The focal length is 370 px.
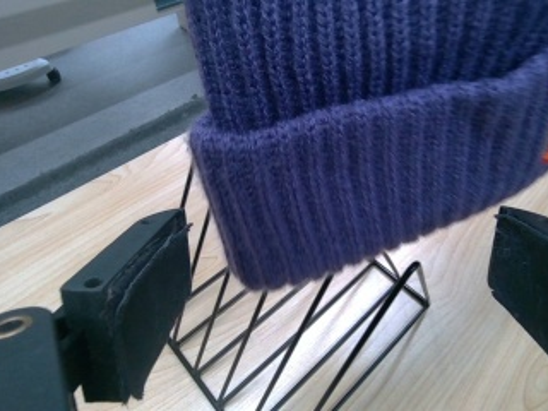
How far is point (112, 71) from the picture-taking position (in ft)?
5.55

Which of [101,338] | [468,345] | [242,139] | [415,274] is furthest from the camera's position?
[415,274]

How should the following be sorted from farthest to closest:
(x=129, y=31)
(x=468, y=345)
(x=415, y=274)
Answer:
(x=129, y=31) > (x=415, y=274) > (x=468, y=345)

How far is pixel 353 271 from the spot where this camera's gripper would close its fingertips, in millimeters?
258

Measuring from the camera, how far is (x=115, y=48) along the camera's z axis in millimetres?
1817

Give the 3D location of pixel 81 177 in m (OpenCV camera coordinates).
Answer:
(-0.638, -0.094, 1.280)

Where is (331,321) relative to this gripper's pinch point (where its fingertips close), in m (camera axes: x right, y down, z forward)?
(0.034, 0.095, 0.214)

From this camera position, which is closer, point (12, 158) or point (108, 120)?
point (12, 158)

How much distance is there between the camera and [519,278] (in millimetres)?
80

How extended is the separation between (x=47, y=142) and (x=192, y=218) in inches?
48.98

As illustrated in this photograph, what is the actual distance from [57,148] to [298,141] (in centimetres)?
150.6

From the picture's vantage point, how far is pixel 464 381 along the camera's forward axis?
0.941ft

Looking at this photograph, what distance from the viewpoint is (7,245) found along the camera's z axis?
39.6 centimetres

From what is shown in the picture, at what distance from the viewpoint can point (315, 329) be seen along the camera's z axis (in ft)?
1.06

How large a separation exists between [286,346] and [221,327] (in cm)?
5.9

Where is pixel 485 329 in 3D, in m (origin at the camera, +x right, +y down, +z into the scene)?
(0.186, 0.109, 0.312)

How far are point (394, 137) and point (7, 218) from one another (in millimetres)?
1375

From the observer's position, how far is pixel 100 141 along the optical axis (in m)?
1.39

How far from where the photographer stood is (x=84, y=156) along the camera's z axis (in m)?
1.34

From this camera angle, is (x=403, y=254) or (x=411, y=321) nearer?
(x=411, y=321)

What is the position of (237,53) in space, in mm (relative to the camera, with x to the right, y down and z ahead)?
(-8, -34, 85)

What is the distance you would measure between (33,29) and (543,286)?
1397 mm

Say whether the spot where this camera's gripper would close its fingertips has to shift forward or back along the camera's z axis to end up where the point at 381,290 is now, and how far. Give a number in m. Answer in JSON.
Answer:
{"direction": "forward", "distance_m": 0.231}

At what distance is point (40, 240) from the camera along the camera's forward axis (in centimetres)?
39.8

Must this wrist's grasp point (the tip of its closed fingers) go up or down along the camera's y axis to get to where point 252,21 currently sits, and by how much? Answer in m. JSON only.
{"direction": "up", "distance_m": 0.048}

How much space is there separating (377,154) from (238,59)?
0.132 ft

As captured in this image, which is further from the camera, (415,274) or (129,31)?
(129,31)
